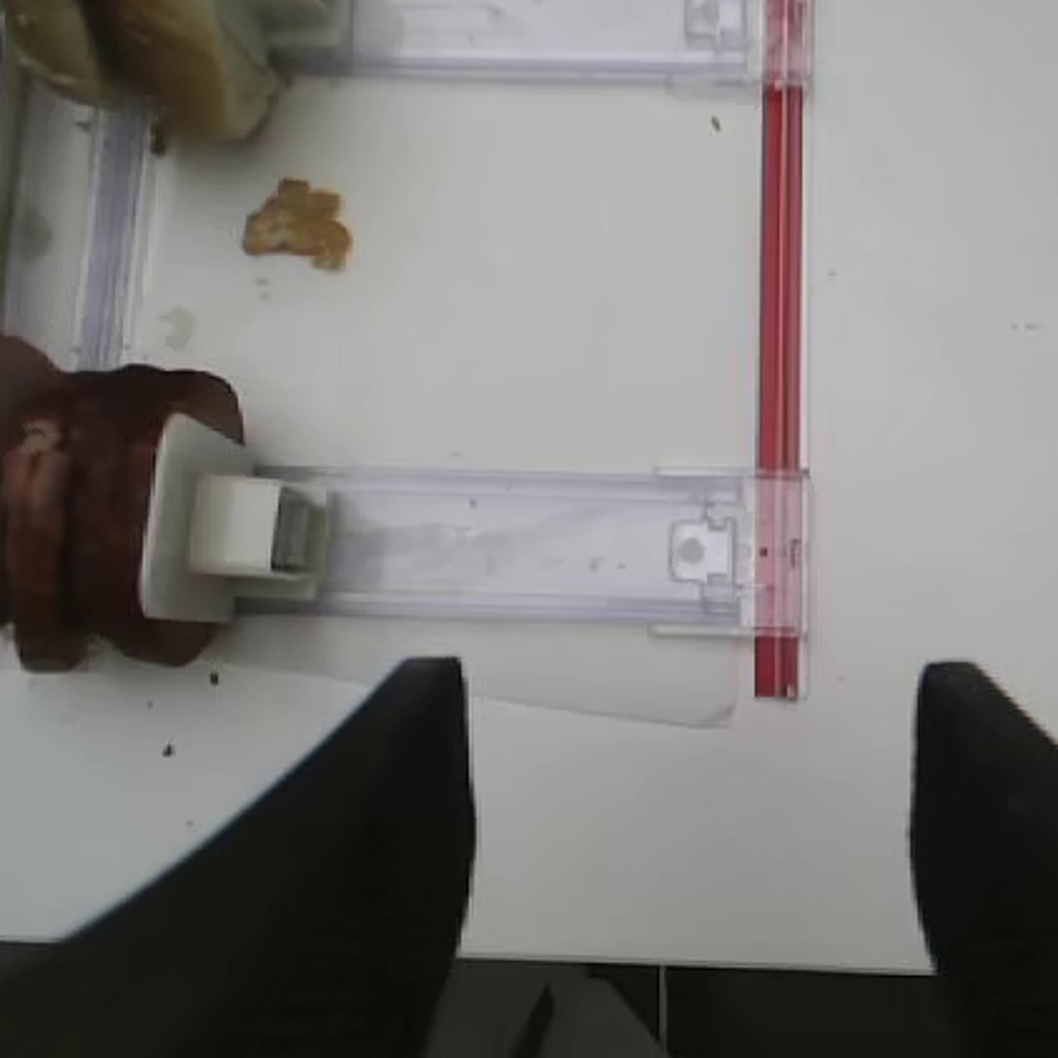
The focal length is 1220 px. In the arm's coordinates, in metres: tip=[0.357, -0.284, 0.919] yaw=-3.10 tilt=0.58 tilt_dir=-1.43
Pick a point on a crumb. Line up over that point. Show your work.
Crumb: at (297, 224)
Spot straight below the gripper: (733, 705)
Error right in the image ≈ -0.105 m
Error up in the image ≈ 0.115 m
Image right, in the arm's axes = (cos(yaw), sin(yaw)) = (cos(-3.10), sin(-3.10)) = (-0.999, -0.042)
Image up, in the arm's axes = (-sin(yaw), cos(yaw)) = (0.042, -0.999)
Move = error right · image right + error up · image up = -0.105 · (-0.999, -0.042) + 0.115 · (0.042, -0.999) = (0.110, -0.110) m
New position = tip + move = (0.357, -0.284) + (0.110, -0.110) = (0.467, -0.394) m
Distance to move = √(0.110² + (-0.110)²) = 0.156 m
Lined up before moving (within 0.02 m)? 0.156 ≥ 0.02, so no
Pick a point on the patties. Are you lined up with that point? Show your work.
Patties: at (33, 492)
Spot straight below the gripper: (733, 705)
Error right in the image ≈ -0.129 m
Error up in the image ≈ 0.041 m
Image right, in the arm's axes = (cos(yaw), sin(yaw)) = (cos(-3.10), sin(-3.10)) = (-0.999, -0.042)
Image up, in the arm's axes = (-sin(yaw), cos(yaw)) = (0.042, -0.999)
Move = error right · image right + error up · image up = -0.129 · (-0.999, -0.042) + 0.041 · (0.042, -0.999) = (0.131, -0.036) m
New position = tip + move = (0.357, -0.284) + (0.131, -0.036) = (0.488, -0.320) m
Distance to move = √(0.131² + (-0.036)²) = 0.136 m
Lined up (within 0.02 m)? 0.136 ≥ 0.02, so no
